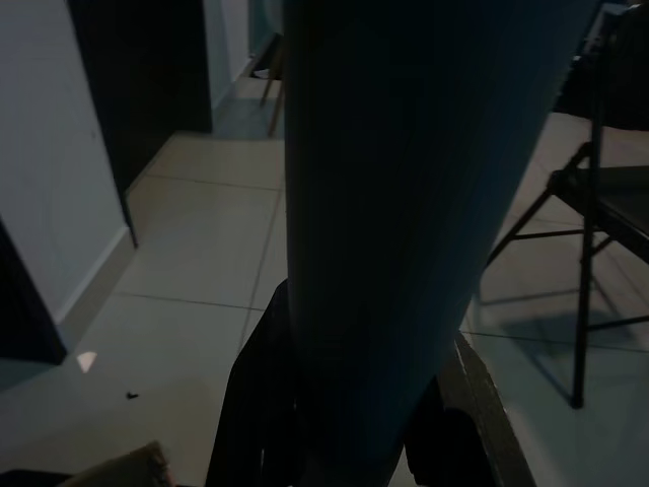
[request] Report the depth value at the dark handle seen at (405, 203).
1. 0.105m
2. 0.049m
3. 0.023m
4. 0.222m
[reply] 2. 0.049m
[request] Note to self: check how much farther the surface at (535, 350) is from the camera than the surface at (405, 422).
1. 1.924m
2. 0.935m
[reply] 2. 0.935m
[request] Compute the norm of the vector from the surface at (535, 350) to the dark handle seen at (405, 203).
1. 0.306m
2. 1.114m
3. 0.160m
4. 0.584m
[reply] 2. 1.114m
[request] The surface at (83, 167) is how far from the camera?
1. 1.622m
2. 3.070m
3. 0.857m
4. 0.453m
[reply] 3. 0.857m
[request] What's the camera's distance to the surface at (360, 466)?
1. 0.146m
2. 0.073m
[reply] 2. 0.073m
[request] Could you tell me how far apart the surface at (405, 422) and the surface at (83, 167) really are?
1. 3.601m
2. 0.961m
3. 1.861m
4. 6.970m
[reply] 2. 0.961m
